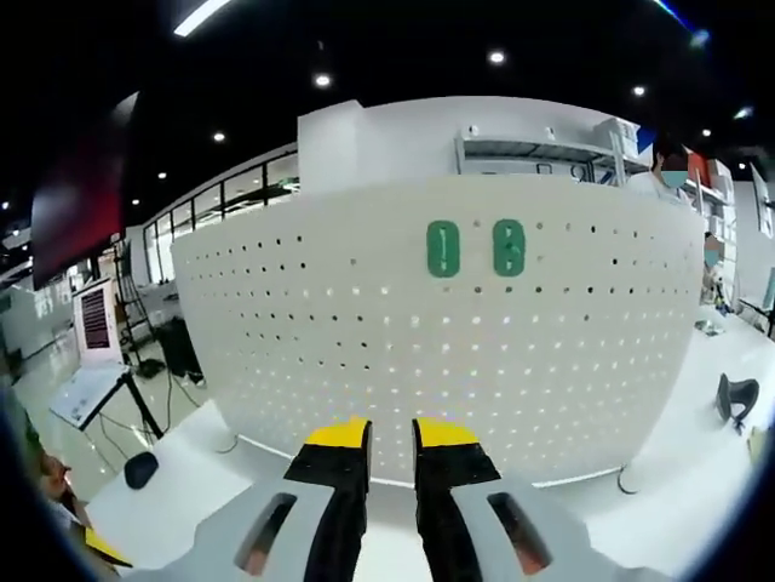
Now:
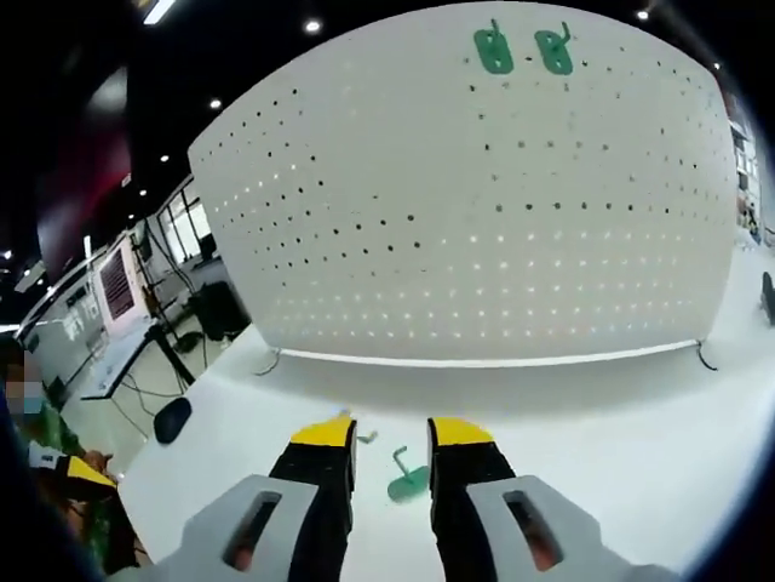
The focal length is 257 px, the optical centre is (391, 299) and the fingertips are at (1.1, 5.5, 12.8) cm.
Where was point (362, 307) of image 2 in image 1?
[315, 406]
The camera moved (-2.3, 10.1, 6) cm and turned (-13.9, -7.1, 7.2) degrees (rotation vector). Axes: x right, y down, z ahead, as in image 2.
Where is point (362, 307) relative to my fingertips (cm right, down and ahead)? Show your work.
In image 1: (315, 406)
Lens distortion: too large to triangulate
Depth ≈ 28.6 cm
Right of the camera = (x - centre x) × depth / focal length = (362 - 391) × 28.6 / 257 = -3.2 cm
Down from the camera = (y - centre y) × depth / focal length = (307 - 299) × 28.6 / 257 = 0.9 cm
From the fingertips = (right, down, depth) - fingertips = (-3.2, 0.9, 28.6) - (1.1, 5.5, 12.8) = (-4.3, -4.6, 15.8) cm
Would closing now pinch that exact spot? no
